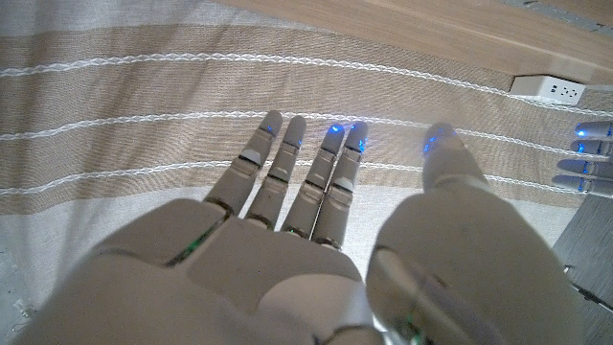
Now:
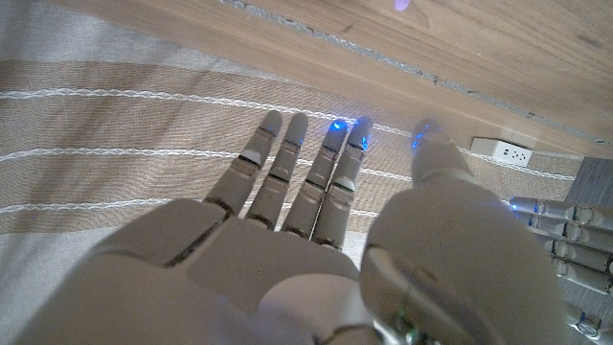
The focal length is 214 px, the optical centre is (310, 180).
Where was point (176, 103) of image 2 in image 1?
[201, 64]
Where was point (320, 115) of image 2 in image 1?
[345, 64]
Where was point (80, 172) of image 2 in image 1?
[123, 140]
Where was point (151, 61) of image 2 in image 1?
[173, 21]
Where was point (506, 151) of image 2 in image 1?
[554, 88]
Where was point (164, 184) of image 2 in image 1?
[197, 147]
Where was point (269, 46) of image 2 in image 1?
out of view
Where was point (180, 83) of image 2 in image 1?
[202, 42]
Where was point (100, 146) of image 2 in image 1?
[136, 113]
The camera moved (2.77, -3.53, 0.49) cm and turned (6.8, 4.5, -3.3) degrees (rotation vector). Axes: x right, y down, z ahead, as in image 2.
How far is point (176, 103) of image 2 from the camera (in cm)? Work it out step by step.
Match in image 1: (201, 64)
Lens distortion: small, but non-square pixels can throw off triangulation
Depth ~ 43.7 cm
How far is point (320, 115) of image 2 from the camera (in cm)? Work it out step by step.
Match in image 1: (345, 64)
Lens distortion: small, but non-square pixels can throw off triangulation
Depth ~ 49.9 cm
